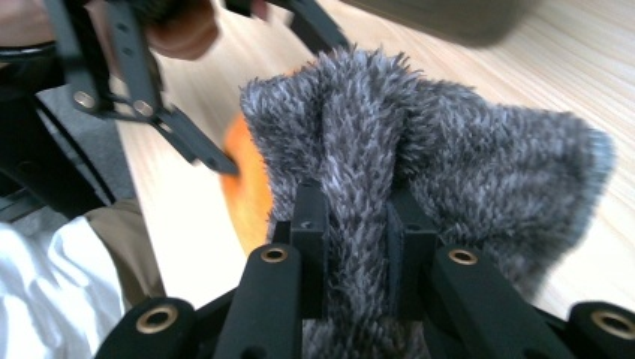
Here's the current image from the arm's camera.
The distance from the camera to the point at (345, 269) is 7.9cm.
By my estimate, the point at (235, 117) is 27.8cm from the camera.
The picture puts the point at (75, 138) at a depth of 132.9cm.
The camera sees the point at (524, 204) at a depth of 8.6cm.
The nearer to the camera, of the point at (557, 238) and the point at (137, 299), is the point at (557, 238).
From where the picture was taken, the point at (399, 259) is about 7.3cm away.
